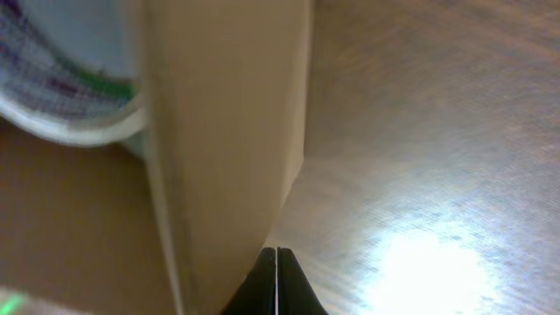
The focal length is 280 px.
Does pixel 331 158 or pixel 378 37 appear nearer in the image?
pixel 378 37

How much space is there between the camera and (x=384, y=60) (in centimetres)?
11.8

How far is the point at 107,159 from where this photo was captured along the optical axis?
0.593 ft

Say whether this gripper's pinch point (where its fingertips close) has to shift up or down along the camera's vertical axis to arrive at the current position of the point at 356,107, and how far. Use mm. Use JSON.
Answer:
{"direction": "up", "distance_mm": 57}

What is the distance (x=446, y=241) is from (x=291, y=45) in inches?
4.81

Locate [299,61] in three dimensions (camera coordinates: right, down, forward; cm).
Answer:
(1.0, -4.2, 12.7)

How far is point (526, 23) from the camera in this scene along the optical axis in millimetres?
101

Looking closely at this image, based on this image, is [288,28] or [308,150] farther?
[308,150]

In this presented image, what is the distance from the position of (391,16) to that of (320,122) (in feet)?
0.17

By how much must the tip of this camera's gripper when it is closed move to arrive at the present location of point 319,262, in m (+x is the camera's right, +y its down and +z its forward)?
(0.026, 0.029, 0.075)

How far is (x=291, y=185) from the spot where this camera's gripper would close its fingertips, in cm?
6.2

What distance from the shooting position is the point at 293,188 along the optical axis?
0.504ft

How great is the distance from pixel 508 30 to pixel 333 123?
73 millimetres

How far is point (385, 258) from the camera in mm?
156

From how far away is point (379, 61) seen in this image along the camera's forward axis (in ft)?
0.39

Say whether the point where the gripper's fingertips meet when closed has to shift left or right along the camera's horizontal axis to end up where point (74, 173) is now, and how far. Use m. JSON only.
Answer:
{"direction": "left", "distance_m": 0.132}

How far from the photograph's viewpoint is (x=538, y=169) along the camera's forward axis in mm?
118

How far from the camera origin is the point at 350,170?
0.14 meters

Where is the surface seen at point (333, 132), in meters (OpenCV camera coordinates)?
(0.027, -0.011, 0.136)

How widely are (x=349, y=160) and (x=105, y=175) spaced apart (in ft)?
0.50

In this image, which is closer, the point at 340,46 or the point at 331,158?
the point at 340,46

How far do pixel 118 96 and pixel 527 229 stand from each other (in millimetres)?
211

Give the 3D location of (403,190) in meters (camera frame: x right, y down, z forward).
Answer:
(0.061, 0.016, 0.137)

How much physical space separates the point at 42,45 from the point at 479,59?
0.21m

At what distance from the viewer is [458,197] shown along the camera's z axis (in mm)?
131
